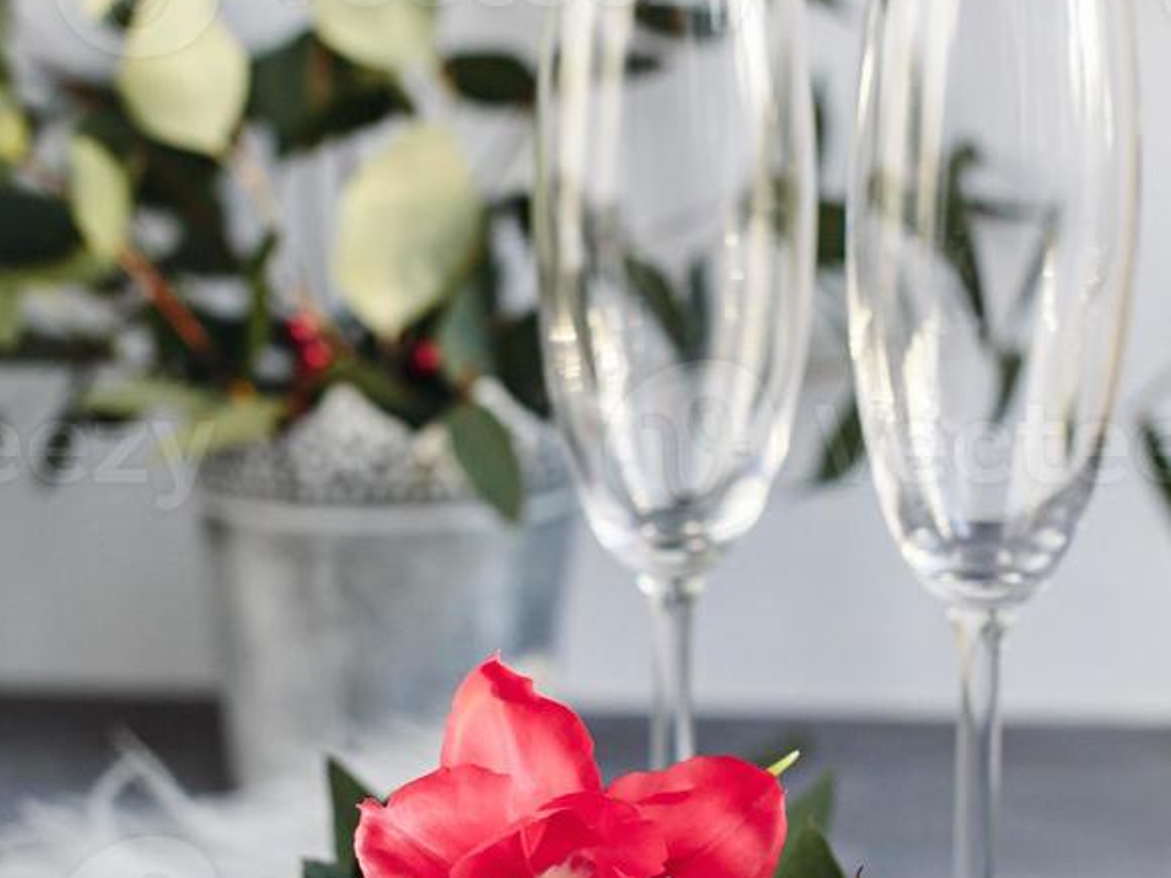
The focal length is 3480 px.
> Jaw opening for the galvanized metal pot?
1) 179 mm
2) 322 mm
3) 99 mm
3)
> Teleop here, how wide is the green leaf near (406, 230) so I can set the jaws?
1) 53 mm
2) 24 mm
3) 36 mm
3)
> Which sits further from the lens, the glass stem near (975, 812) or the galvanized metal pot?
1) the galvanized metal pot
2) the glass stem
1)
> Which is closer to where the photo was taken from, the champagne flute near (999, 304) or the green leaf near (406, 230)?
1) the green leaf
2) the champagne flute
2)
